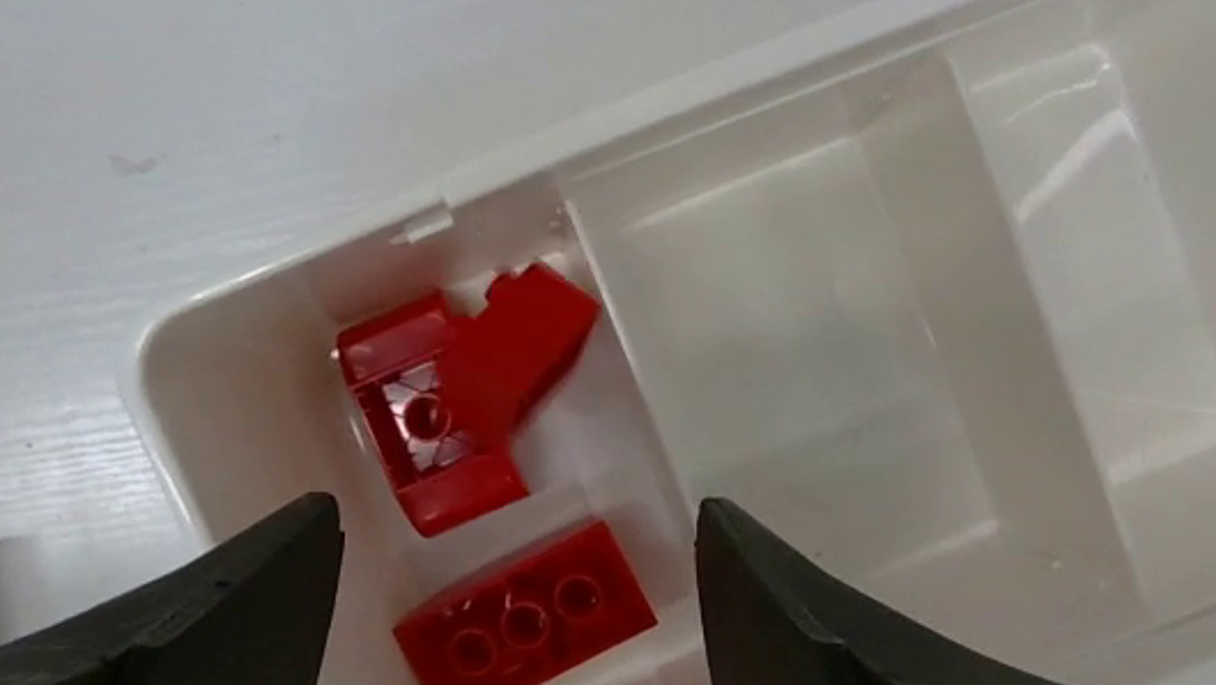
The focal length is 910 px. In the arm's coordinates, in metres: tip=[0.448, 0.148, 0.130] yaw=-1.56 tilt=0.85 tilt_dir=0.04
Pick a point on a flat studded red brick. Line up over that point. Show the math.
Flat studded red brick: pixel (529, 621)
Where the gripper would land: (542, 462)
Gap right in the picture ≈ -0.002 m
Gap up in the picture ≈ -0.041 m
Picture right, in the arm's axes = (cos(yaw), sin(yaw)) = (cos(-1.56), sin(-1.56)) = (0.011, -1.000)
Picture up, in the arm's axes = (-sin(yaw), cos(yaw)) = (1.000, 0.011)
Move = gap right × picture right + gap up × picture up = -0.002 × (0.011, -1.000) + (-0.041) × (1.000, 0.011) = (-0.041, 0.002) m
Target = tip + move = (0.448, 0.148) + (-0.041, 0.002) = (0.407, 0.150) m
Length of the move = √((-0.041)² + 0.002²) = 0.041 m
Lined up to begin with (within 0.02 m)? 0.041 ≥ 0.02, so no
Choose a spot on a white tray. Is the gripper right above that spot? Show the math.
White tray: pixel (805, 295)
Where the gripper would land: (542, 462)
Gap right in the picture ≈ 0.074 m
Gap up in the picture ≈ 0.047 m
Picture right, in the arm's axes = (cos(yaw), sin(yaw)) = (cos(-1.56), sin(-1.56)) = (0.011, -1.000)
Picture up, in the arm's axes = (-sin(yaw), cos(yaw)) = (1.000, 0.011)
Move = gap right × picture right + gap up × picture up = 0.074 × (0.011, -1.000) + 0.047 × (1.000, 0.011) = (0.048, -0.073) m
Target = tip + move = (0.448, 0.148) + (0.048, -0.073) = (0.496, 0.075) m
Length of the move = √(0.048² + (-0.073)²) = 0.087 m
Lined up (within 0.02 m)? 0.087 ≥ 0.02, so no
